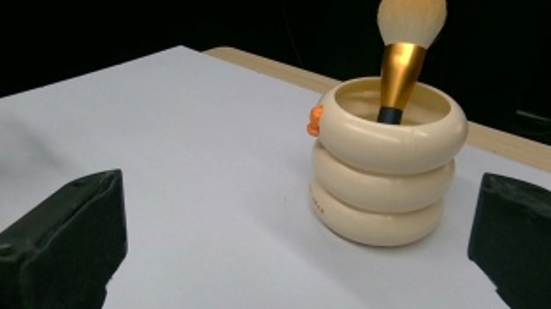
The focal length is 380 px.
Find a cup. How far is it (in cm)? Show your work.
Location: (385, 164)
Endpoints: (313, 154), (452, 171)
Apparent size = √((452 - 313)² + (171 - 154)²) = 140 px
Physical size ≈ 9.4 cm
Distance from the camera = focal length × physical size / apparent size = 380 × 9.4 / 140 = 25.5 cm
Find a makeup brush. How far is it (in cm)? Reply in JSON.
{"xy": [413, 2], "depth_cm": 26.3}
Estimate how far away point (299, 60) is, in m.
1.559
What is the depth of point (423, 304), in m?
0.240
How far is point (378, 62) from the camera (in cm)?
138.1
